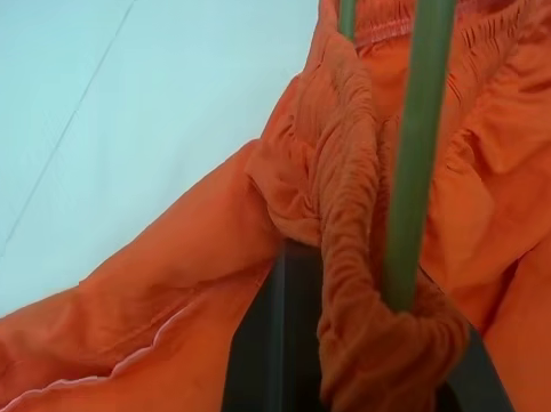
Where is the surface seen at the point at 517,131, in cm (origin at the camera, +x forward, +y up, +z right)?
(11.0, 1.9, 6.1)

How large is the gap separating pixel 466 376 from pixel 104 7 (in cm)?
38.4

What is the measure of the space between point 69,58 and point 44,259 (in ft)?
0.544

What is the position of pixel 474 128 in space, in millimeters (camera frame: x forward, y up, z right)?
(108, 19, 49)

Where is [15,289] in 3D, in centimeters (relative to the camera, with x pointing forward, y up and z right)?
(23.8, -4.3, -13.3)

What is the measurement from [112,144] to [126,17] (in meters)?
0.126

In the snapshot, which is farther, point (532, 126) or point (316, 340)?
point (532, 126)

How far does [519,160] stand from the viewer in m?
0.108

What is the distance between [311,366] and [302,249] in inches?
0.72

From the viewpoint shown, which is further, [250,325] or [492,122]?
[492,122]

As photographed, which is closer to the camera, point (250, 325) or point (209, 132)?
point (250, 325)

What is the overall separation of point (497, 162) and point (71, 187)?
23.4 cm

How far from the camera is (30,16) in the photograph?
0.381 metres

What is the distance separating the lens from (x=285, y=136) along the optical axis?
10.7cm

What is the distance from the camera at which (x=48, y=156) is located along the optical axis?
0.284 meters

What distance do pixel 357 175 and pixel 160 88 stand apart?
0.250 metres

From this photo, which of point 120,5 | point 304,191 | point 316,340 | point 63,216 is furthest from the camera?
point 120,5

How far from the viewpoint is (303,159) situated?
9.9cm

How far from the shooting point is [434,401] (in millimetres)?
60

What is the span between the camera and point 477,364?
62 mm

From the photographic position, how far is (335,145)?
0.256 feet

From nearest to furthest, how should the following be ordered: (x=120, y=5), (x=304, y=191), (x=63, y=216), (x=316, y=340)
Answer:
1. (x=316, y=340)
2. (x=304, y=191)
3. (x=63, y=216)
4. (x=120, y=5)

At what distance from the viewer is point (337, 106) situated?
0.089 meters
